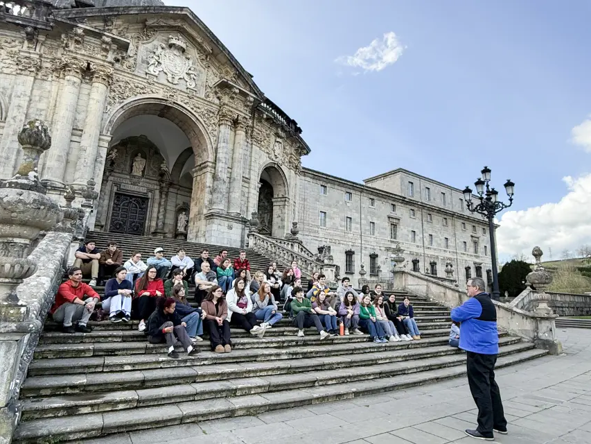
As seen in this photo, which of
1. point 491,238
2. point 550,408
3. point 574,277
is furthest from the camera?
point 574,277

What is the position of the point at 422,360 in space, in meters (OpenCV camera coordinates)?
(2.93, 3.19, 7.56)

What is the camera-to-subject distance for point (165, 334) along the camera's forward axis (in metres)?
5.57

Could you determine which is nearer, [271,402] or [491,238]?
[271,402]

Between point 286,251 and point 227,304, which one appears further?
point 286,251

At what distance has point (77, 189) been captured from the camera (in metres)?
14.1

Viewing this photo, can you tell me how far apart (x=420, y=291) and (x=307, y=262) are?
5.23 m

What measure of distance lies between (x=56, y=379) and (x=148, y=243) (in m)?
9.82

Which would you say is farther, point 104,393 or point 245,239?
point 245,239

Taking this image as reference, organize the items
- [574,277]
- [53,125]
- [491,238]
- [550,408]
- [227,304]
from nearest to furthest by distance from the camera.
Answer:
1. [550,408]
2. [227,304]
3. [491,238]
4. [53,125]
5. [574,277]

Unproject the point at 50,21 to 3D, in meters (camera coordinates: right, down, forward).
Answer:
(-10.77, -8.85, 14.84)

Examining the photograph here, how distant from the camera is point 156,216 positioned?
20796 millimetres

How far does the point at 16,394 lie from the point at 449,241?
41.6 m

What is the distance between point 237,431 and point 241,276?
13.7 feet

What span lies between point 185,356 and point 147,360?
22.3 inches

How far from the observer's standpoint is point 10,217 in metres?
3.69

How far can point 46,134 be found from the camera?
19.1ft

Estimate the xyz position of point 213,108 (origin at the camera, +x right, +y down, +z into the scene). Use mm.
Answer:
(-4611, -6416, 18829)

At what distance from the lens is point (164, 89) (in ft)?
56.5

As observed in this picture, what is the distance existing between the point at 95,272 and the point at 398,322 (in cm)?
773

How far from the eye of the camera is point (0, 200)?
3646 millimetres

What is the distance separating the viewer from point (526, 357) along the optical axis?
9089 millimetres

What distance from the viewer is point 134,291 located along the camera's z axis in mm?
7195
